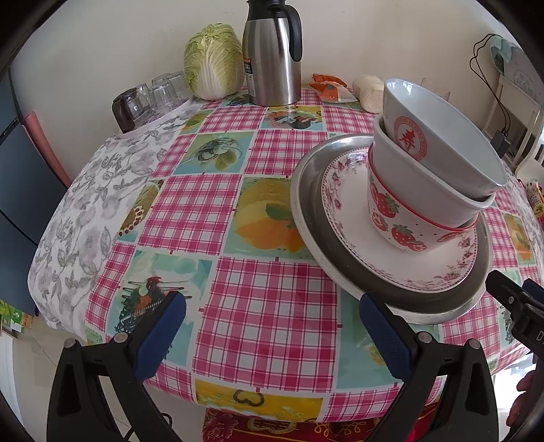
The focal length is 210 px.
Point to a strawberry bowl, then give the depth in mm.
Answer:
[391, 218], 139 mm

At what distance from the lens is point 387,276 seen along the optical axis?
14.5 centimetres

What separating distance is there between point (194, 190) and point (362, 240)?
0.225 m

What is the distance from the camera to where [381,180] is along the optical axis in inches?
5.13

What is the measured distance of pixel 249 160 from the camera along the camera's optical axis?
300 millimetres

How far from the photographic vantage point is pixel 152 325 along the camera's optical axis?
0.237 ft

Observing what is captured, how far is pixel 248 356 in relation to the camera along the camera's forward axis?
0.522 ft

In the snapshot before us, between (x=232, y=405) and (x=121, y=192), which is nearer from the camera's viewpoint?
(x=232, y=405)

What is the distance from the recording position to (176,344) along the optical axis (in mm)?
165

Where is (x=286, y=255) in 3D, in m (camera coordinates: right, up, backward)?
(0.016, -0.023, -0.214)

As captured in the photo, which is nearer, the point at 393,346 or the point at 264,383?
the point at 393,346

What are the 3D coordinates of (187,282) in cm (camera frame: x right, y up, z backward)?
(-8.8, -5.1, -20.3)

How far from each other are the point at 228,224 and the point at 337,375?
7.76 inches

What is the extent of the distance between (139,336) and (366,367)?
0.582 feet

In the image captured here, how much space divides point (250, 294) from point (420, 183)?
0.169 m

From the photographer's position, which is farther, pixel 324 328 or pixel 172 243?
pixel 172 243

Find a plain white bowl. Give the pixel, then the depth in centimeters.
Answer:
(408,170), 10.1 centimeters

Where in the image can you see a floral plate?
(343,204)

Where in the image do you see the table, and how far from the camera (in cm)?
(258,306), 18.5 cm

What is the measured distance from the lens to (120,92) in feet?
1.658

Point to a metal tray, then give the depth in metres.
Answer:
(308, 211), 0.170 metres

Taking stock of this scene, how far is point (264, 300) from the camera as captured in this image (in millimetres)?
189

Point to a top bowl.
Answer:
(439, 136)
